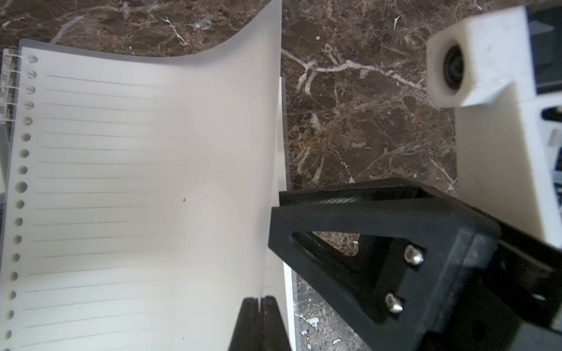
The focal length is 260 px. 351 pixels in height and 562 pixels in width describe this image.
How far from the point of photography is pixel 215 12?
20.5 centimetres

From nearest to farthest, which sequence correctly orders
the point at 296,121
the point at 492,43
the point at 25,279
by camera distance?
the point at 492,43 → the point at 25,279 → the point at 296,121

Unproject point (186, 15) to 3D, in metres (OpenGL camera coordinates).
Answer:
(-0.076, 0.120, -0.195)

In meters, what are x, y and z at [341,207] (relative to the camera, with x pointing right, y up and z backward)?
(0.025, -0.013, -0.113)

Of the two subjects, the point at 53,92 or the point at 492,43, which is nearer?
the point at 492,43

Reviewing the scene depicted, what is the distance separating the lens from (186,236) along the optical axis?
0.177 meters

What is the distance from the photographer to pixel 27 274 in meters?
0.140

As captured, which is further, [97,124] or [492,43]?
[97,124]

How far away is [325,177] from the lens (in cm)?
22.6

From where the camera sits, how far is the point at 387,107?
10.27 inches

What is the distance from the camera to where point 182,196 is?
179 mm

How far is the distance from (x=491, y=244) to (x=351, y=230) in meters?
0.046

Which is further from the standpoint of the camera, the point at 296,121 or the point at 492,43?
the point at 296,121

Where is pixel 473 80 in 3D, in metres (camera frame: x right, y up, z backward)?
(0.073, 0.034, -0.105)

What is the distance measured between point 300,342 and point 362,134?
0.561 feet

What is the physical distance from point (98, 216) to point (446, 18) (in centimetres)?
39.7

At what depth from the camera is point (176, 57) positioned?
0.189 metres

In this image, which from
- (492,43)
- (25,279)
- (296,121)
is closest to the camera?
(492,43)

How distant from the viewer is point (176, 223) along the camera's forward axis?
0.176m

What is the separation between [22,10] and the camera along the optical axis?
0.152m

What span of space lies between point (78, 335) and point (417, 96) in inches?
13.27

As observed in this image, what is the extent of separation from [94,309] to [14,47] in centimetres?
16.7

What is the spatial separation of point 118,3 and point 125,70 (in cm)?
5.1
